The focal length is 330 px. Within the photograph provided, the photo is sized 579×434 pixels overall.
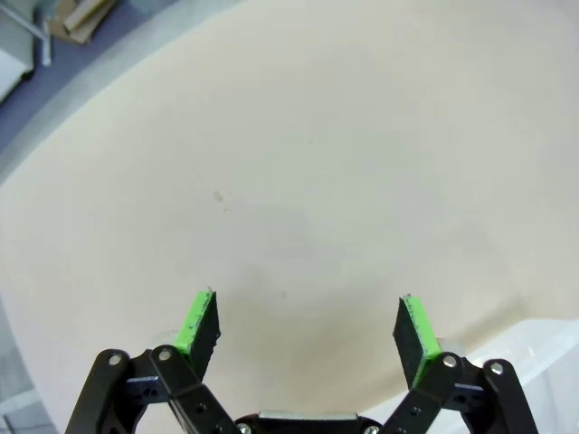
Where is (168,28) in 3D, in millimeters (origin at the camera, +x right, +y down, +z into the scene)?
(-564, -904, 1274)

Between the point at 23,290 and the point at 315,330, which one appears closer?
the point at 315,330

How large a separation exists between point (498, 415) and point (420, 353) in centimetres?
3.8

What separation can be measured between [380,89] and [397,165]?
6.6cm

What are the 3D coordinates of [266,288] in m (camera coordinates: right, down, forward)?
(-0.017, 0.051, 0.245)

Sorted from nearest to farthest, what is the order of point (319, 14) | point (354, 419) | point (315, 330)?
1. point (354, 419)
2. point (315, 330)
3. point (319, 14)

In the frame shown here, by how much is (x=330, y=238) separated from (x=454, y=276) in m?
0.101

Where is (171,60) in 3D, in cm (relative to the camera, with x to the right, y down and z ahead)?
(-11.5, -15.8, 28.0)

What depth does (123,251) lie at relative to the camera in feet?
0.873

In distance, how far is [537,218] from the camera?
0.218 m

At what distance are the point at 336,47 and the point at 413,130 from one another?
0.099 m

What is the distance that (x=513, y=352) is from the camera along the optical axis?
211 mm

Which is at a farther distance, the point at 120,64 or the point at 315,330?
the point at 120,64

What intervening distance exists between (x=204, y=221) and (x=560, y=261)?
0.307 metres

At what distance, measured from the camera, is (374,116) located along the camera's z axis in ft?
0.807

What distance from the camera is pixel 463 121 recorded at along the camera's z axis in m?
0.235

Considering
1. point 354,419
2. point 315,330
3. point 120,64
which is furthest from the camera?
point 120,64

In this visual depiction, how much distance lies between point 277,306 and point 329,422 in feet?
0.555

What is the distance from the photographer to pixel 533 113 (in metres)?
0.226

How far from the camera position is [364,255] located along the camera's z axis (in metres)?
0.237

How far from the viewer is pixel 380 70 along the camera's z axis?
0.249m

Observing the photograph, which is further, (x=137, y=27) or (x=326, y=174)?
(x=137, y=27)

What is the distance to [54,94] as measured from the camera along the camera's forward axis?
1287 mm
